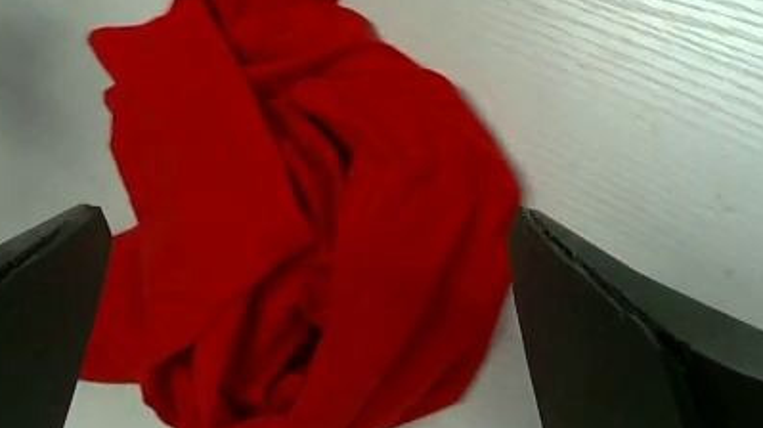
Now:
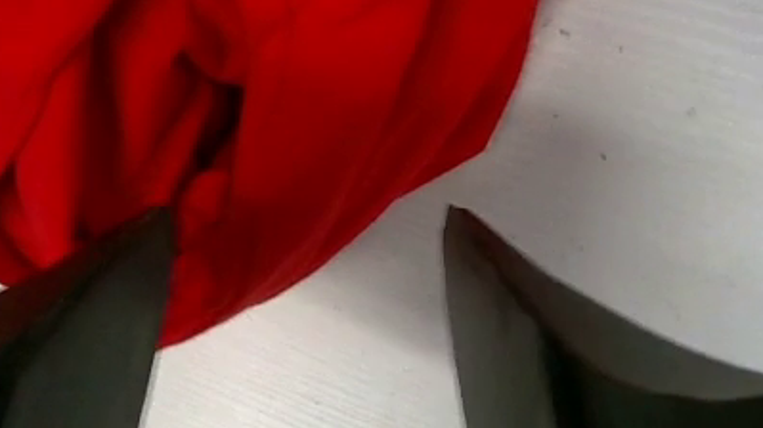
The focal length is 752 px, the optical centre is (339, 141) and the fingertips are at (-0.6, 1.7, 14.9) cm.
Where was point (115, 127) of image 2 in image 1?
[251, 334]
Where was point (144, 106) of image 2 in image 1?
[269, 329]
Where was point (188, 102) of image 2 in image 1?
[292, 332]
